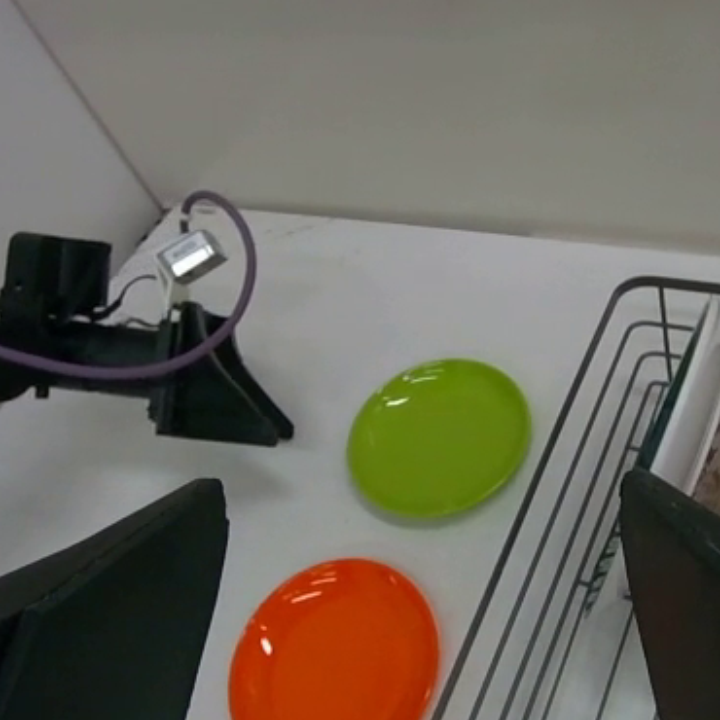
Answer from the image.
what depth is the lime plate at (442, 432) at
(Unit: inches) 24.6 in
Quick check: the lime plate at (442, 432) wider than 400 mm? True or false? False
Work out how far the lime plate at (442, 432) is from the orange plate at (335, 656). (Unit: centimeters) 19.2 cm
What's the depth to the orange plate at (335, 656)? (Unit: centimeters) 53.1 cm
